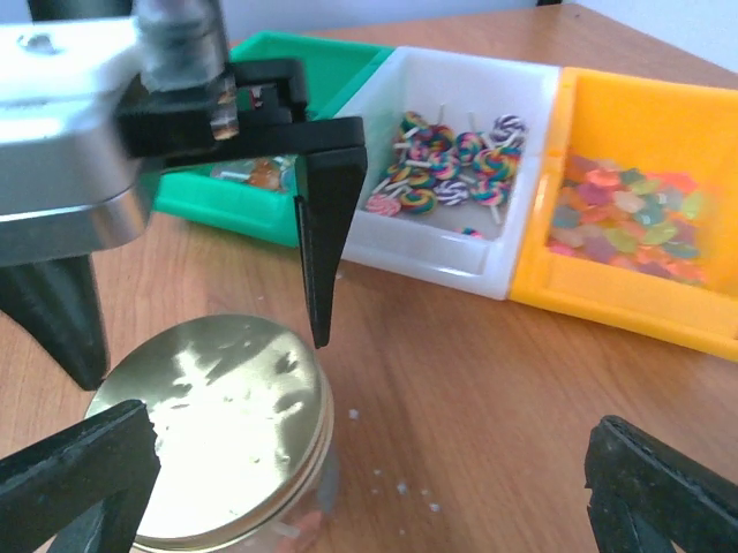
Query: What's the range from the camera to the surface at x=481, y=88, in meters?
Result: 0.334 meters
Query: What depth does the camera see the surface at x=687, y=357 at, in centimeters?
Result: 24.0 centimeters
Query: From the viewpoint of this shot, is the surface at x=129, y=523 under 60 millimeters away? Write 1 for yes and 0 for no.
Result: 0
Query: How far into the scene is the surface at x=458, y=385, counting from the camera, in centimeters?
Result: 23.0 centimeters
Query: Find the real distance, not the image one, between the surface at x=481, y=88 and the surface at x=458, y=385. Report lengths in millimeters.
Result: 224 millimeters
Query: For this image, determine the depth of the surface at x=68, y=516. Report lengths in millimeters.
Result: 68 millimeters
